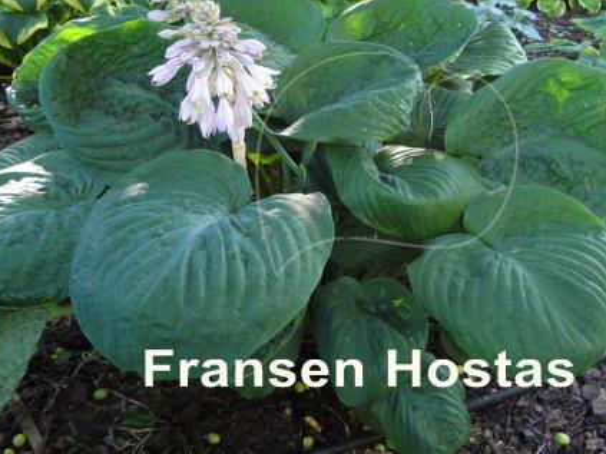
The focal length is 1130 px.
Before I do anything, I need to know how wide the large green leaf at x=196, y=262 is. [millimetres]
287 millimetres
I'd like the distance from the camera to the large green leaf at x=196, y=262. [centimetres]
123 centimetres
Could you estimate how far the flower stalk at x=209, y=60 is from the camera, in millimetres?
1233 millimetres
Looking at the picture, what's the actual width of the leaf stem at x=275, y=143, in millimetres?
10 millimetres
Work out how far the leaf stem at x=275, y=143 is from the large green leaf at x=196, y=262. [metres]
0.23 metres
